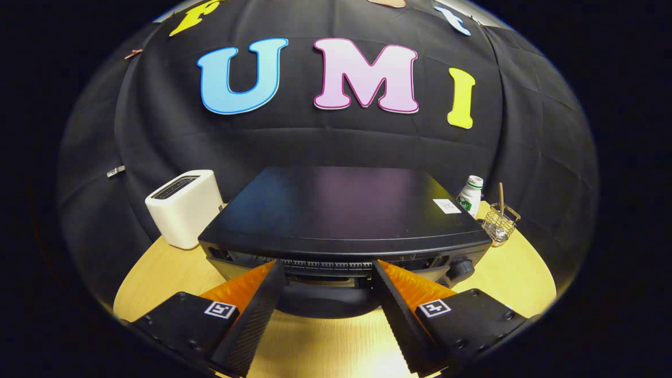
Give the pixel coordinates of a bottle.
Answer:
(471, 195)

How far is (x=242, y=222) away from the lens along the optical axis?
18.7cm

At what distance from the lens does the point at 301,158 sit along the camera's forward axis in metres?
0.618

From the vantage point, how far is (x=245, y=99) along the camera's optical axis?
49.4cm

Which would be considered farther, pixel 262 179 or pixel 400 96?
pixel 400 96

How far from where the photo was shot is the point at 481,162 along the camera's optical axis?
0.710 meters

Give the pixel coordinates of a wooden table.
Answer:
(160, 279)

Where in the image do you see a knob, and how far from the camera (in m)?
(462, 267), 0.160 m

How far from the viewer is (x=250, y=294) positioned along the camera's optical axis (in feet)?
0.282

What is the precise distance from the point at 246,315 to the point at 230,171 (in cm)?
65.4

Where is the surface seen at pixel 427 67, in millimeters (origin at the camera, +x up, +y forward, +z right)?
(523, 496, 349)

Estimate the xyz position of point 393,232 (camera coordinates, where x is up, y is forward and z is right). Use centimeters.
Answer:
(-4.9, 17.6, 5.7)

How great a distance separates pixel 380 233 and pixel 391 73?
0.621 metres

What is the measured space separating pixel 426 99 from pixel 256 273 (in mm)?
743

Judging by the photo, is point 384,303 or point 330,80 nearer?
point 384,303

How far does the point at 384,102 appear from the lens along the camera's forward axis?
0.555 m

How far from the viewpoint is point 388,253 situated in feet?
0.493

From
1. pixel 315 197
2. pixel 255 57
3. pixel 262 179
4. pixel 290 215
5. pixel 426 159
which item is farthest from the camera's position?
pixel 426 159

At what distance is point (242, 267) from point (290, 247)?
0.197 ft

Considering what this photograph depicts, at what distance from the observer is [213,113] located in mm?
496
